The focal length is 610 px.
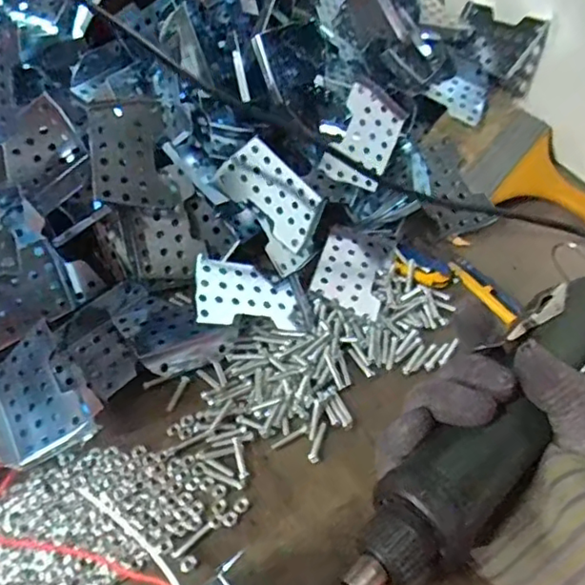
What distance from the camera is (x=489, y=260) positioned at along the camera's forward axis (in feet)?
1.33

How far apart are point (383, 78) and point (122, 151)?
0.641ft

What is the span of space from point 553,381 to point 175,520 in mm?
188

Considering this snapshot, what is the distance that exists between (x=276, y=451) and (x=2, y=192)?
0.21 metres

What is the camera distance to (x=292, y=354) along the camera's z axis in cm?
34.8

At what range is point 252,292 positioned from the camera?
1.159ft

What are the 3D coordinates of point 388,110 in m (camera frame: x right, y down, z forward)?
(0.064, -0.122, 0.407)

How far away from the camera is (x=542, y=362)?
0.864ft

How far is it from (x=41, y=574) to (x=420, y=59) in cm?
39.9

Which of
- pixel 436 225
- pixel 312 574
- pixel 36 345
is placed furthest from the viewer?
pixel 436 225

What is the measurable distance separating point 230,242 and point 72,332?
0.11 meters

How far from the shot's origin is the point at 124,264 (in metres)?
0.36

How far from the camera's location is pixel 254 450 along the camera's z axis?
321mm

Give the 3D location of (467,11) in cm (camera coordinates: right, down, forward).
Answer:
(13.0, -20.9, 45.1)

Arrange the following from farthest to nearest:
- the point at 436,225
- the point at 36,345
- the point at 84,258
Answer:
the point at 436,225, the point at 84,258, the point at 36,345

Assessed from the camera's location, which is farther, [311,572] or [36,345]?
[36,345]

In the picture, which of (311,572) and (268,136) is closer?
(311,572)

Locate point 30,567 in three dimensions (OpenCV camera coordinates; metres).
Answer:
(-0.119, 0.124, 0.274)

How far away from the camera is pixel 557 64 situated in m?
0.42

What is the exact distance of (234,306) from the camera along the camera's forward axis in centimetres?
34.2

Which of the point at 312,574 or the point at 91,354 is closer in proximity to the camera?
the point at 312,574

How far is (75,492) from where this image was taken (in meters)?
0.30

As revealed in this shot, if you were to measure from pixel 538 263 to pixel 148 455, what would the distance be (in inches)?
10.60
